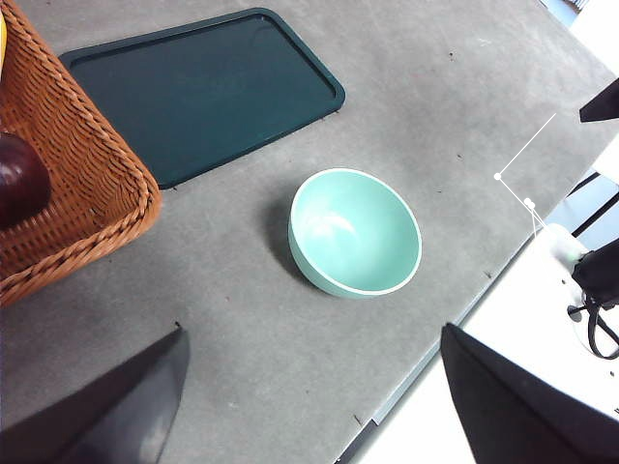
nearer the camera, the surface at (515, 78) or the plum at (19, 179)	The plum at (19, 179).
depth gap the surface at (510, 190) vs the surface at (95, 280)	22.6 cm.
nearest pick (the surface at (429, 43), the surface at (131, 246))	The surface at (131, 246).
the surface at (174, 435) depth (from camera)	30.0 cm.
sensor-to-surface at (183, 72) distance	45.0 cm.
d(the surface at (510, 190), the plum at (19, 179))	51.1 cm.
